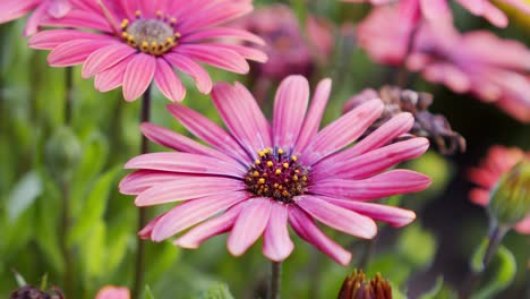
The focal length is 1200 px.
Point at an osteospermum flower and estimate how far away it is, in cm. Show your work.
Position in the image: (274, 173)
Endpoints: (122, 180), (428, 178)
Size in pixels = √((428 − 122)² + (180 − 178)²) = 306 px
Real size ≈ 6.3 cm
Depth = focal length × real size ÷ size in pixels = 1200 × 6.3 ÷ 306 = 24.7 cm
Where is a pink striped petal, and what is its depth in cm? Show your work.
Position in the image: (373, 186)
Endpoints: (309, 190), (429, 180)
Size in pixels = √((429 − 309)² + (190 − 180)²) = 120 px
Real size ≈ 2.4 cm
Depth = focal length × real size ÷ size in pixels = 1200 × 2.4 ÷ 120 = 24.0 cm
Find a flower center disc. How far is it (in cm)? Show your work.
Position in the image: (276, 176)
Endpoints: (248, 171), (307, 181)
Size in pixels = √((307 − 248)² + (181 − 171)²) = 60 px
Real size ≈ 1.3 cm
Depth = focal length × real size ÷ size in pixels = 1200 × 1.3 ÷ 60 = 26.0 cm
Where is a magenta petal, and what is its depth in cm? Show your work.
Position in the image: (185, 164)
Endpoints: (129, 160), (244, 171)
Size in pixels = √((244 − 129)² + (171 − 160)²) = 116 px
Real size ≈ 2.3 cm
Depth = focal length × real size ÷ size in pixels = 1200 × 2.3 ÷ 116 = 23.8 cm
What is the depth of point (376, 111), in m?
0.26
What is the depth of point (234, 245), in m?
0.22
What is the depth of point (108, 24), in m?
0.27
